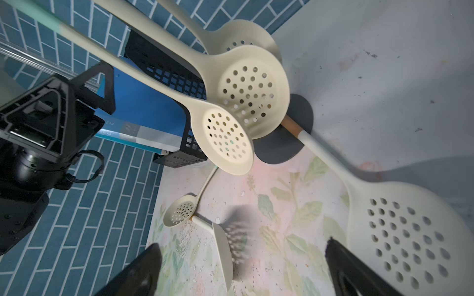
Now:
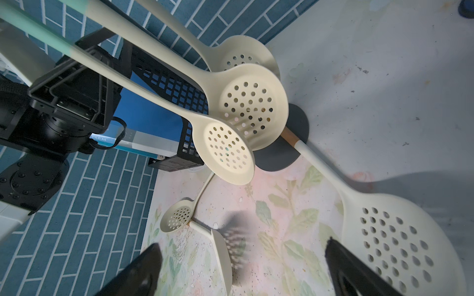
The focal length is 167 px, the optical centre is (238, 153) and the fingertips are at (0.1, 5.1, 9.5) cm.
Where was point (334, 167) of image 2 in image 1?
[339, 157]
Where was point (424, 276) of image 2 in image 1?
[440, 271]
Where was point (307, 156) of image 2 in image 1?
[311, 146]
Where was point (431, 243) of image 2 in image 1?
[448, 234]
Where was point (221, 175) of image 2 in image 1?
[221, 166]
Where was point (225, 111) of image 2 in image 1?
[224, 97]
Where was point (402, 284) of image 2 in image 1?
[414, 280]
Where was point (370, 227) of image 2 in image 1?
[378, 219]
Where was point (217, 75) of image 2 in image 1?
[215, 58]
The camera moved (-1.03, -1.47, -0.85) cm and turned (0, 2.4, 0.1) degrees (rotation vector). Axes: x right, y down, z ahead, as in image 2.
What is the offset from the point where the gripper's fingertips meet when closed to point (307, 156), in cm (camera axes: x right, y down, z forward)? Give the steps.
Match in image 1: (311, 146)
Lens distortion: small, but non-square pixels can throw off triangulation
Depth ≈ 27.8 cm
Right of the camera = (x - centre x) × depth / focal length = (307 - 238) × 27.8 / 167 = 11.5 cm
Down from the camera = (y - centre y) × depth / focal length = (156 - 153) × 27.8 / 167 = 0.5 cm
Offset = (right, down, depth) - fingertips = (11.5, 0.5, 27.8) - (0.1, 5.1, 9.5) = (11.4, -4.6, 18.3) cm
Would closing now pinch that exact spot? no
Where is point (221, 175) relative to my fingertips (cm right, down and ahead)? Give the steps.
Match in image 1: (221, 166)
Lens distortion: small
Without the rotation = (221, 166) rotated by (0, -2.4, -0.1) degrees = (214, 166)
Disparity in y = 166 - 175 = -9 px, too small to triangulate
Depth ≈ 25.7 cm
Right of the camera = (x - centre x) × depth / focal length = (221 - 238) × 25.7 / 167 = -2.6 cm
Down from the camera = (y - centre y) × depth / focal length = (175 - 153) × 25.7 / 167 = 3.4 cm
Offset = (right, down, depth) - fingertips = (-2.6, 3.4, 25.7) - (0.1, 5.1, 9.5) = (-2.7, -1.7, 16.2) cm
Would closing now pinch that exact spot? no
